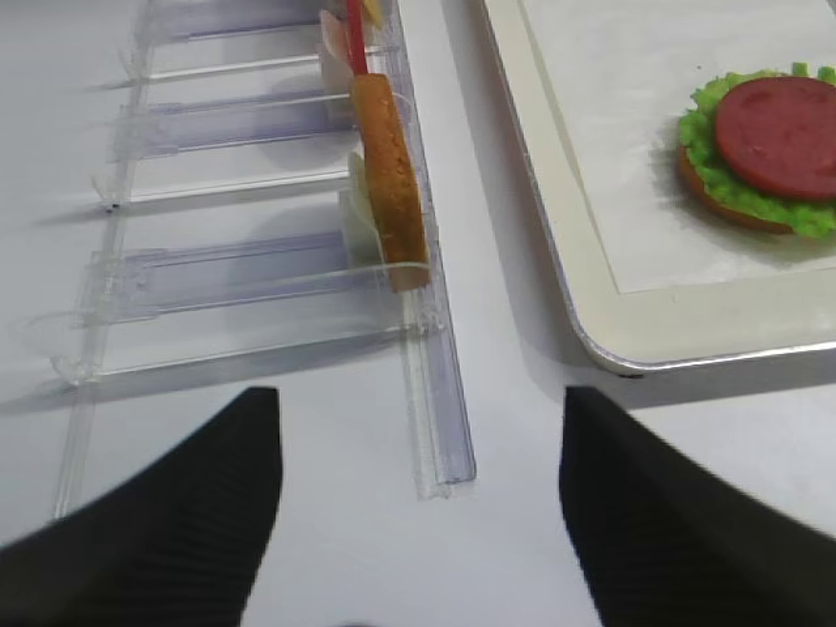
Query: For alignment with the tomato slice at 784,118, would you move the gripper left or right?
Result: Right
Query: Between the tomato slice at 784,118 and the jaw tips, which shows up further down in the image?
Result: The jaw tips
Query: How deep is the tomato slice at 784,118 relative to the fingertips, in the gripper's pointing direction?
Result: Approximately 9.5 inches
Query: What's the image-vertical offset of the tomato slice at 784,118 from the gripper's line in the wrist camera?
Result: Up 1.1 inches
